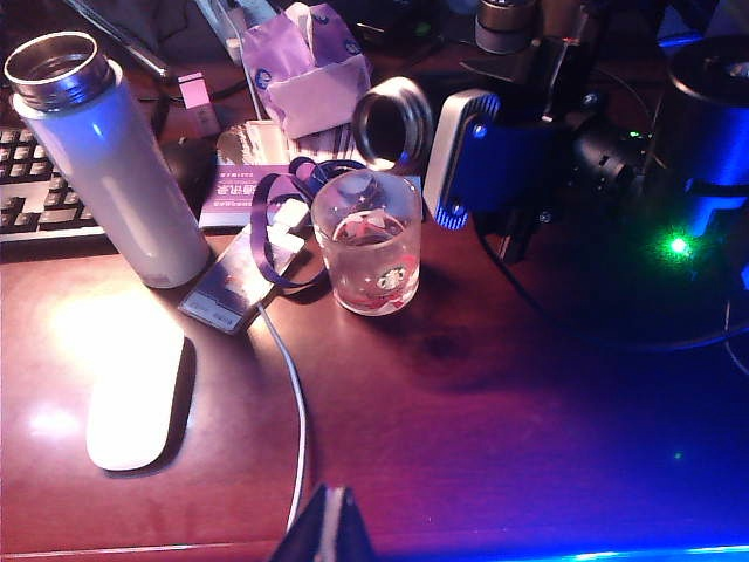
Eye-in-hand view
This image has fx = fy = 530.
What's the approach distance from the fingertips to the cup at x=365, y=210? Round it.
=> 30 centimeters
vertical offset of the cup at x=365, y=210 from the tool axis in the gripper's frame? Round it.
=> down by 6 centimeters
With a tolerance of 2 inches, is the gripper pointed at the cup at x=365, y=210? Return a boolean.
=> false
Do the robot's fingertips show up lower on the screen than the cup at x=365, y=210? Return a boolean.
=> true
